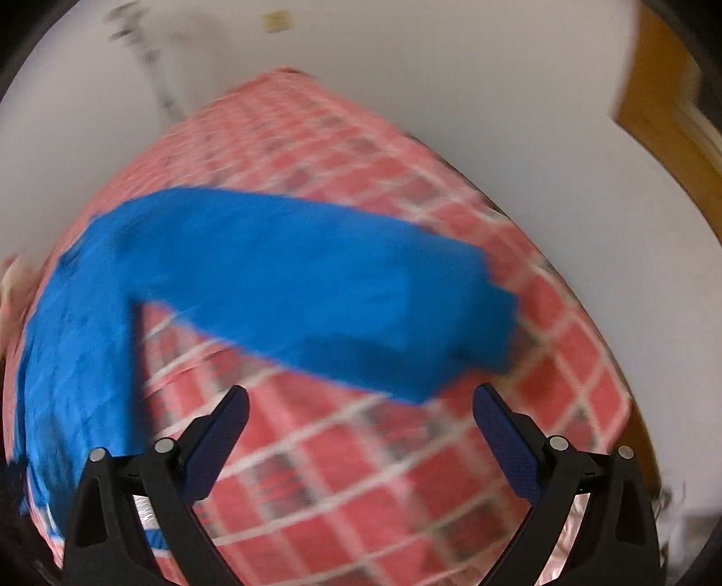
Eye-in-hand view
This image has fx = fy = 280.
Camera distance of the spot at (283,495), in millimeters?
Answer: Roughly 147mm.
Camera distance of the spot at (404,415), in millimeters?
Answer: Roughly 162mm.
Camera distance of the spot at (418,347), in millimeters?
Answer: Roughly 171mm.
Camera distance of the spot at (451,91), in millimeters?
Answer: Roughly 215mm.
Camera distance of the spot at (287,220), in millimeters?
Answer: Roughly 238mm.
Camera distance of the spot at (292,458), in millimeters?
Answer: Roughly 158mm.
